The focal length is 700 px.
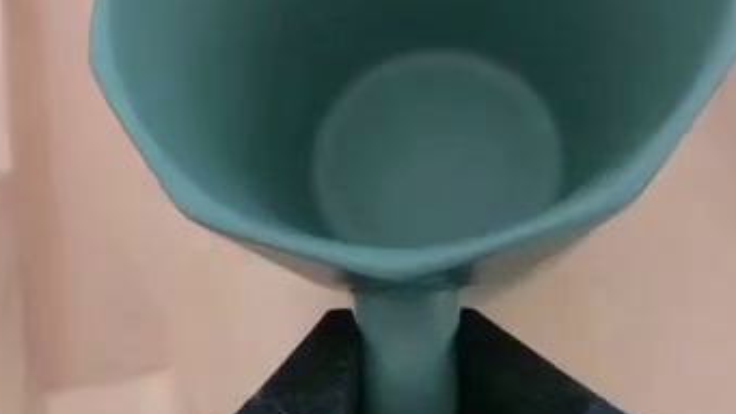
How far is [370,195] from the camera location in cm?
14.2

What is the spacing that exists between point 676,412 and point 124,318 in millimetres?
167

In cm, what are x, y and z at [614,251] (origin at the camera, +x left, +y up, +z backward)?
(-7.5, -1.4, -21.4)

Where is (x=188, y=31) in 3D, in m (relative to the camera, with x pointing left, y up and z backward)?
(0.029, 0.028, -0.110)

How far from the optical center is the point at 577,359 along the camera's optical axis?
20.5 cm

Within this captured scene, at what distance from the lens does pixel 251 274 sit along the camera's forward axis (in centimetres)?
21.8

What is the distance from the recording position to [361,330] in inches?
3.72

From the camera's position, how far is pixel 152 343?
0.700 feet

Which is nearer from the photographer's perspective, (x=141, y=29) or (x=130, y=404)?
(x=141, y=29)

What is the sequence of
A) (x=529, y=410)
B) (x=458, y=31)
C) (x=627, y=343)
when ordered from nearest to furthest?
1. (x=529, y=410)
2. (x=458, y=31)
3. (x=627, y=343)

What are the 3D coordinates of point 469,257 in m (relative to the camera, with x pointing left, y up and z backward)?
(-0.011, -0.006, -0.078)

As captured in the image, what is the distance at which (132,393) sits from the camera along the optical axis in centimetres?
20.9

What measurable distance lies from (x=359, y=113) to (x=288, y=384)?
0.268 ft

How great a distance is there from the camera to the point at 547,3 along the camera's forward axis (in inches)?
5.04

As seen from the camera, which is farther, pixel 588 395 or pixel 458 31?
pixel 458 31

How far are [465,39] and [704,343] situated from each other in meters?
0.123

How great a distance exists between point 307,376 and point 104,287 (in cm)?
16.0

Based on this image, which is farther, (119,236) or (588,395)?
(119,236)

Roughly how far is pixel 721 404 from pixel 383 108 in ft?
0.443

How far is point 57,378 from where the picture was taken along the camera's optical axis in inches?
8.33

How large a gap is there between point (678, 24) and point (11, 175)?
214mm

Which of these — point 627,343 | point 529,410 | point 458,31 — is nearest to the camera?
point 529,410

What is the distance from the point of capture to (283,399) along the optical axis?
0.239 feet
